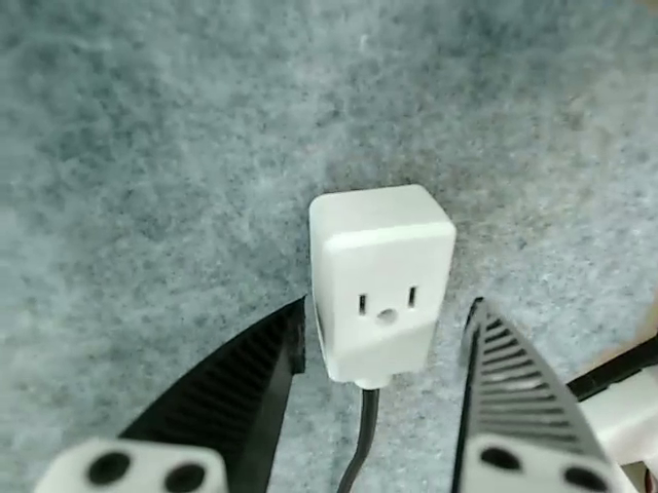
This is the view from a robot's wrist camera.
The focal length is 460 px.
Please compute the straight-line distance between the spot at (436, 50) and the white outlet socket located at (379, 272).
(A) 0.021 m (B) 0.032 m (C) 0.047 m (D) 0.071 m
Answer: C
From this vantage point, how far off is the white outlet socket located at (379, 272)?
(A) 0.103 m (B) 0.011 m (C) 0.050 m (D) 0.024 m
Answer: A
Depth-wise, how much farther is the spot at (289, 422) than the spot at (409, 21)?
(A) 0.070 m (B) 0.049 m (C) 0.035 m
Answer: A
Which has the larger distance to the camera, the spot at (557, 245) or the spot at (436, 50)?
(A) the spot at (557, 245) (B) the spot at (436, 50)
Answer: A
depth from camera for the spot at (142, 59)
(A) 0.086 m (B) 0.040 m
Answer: A
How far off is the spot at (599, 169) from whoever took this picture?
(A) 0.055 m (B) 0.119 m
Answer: B
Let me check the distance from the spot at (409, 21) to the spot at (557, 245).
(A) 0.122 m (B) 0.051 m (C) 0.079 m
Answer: C
